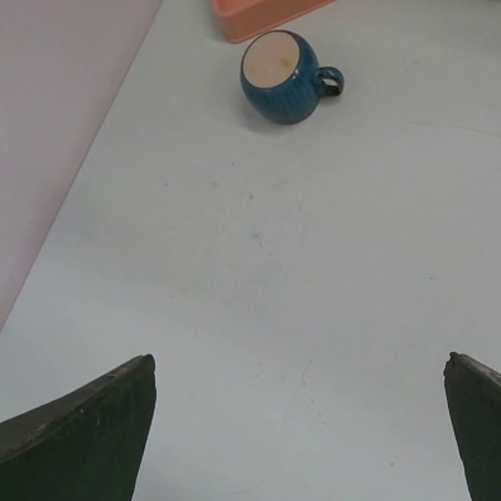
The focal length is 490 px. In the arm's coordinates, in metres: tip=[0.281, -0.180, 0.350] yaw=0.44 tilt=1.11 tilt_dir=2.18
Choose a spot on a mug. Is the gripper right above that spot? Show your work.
Mug: at (283, 81)
Spot straight below the gripper: (418, 393)
Error right in the image ≈ -0.110 m
Error up in the image ≈ 0.307 m
Image right, in the arm's axes = (cos(yaw), sin(yaw)) = (cos(0.44), sin(0.44)) = (0.905, 0.426)
Image up, in the arm's axes = (-sin(yaw), cos(yaw)) = (-0.426, 0.905)
Move = error right × image right + error up × image up = -0.110 × (0.905, 0.426) + 0.307 × (-0.426, 0.905) = (-0.230, 0.231) m
Target = tip + move = (0.281, -0.180) + (-0.230, 0.231) = (0.051, 0.051) m
Length of the move = √((-0.230)² + 0.231²) = 0.326 m
Lined up (within 0.02 m)? 0.326 ≥ 0.02, so no
